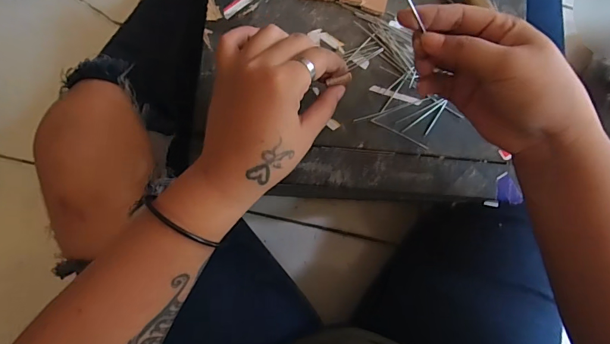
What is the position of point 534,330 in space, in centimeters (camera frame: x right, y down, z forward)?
(22.1, 15.3, 36.9)

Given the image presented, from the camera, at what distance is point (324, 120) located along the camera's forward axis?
0.280 m

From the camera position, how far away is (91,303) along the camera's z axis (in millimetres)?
247

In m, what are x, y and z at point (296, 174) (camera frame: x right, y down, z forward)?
(-0.006, 0.003, 0.311)

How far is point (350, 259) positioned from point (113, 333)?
0.324 meters

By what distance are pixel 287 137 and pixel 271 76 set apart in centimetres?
3.9

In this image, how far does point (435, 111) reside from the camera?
1.080 ft

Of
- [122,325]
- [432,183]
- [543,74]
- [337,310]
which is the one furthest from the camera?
[337,310]

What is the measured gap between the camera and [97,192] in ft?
1.114

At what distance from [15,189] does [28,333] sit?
334 mm

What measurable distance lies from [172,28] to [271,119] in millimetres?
262

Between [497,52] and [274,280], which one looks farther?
[274,280]

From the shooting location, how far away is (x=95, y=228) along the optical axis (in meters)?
0.335

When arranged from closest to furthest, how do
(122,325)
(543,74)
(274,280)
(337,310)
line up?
(543,74) < (122,325) < (274,280) < (337,310)

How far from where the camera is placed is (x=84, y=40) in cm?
51.0

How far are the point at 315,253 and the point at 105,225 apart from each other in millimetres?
263

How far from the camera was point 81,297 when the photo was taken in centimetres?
24.8

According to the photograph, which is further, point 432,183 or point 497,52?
point 432,183

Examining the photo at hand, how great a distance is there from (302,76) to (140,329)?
18.9 cm

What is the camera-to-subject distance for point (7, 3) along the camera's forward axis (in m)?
0.514

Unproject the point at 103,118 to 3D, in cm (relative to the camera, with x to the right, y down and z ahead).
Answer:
(-18.1, -4.8, 35.5)

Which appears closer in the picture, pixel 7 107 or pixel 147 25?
pixel 147 25

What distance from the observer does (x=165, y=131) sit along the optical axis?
0.363 meters
